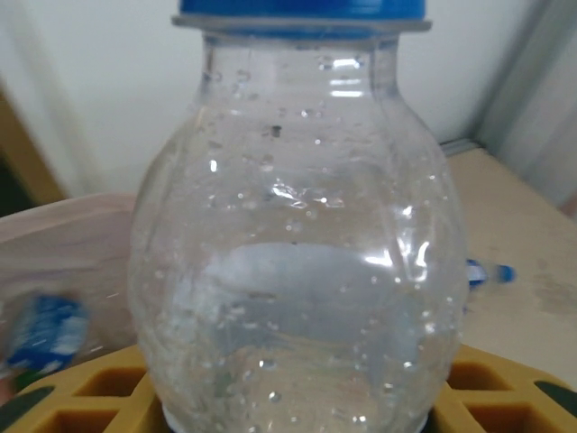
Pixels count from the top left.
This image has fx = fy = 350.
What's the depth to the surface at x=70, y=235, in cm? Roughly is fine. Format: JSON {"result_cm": 31}
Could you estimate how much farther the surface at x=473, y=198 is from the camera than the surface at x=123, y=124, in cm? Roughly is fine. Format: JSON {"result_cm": 21}
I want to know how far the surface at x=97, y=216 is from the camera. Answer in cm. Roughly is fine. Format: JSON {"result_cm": 31}
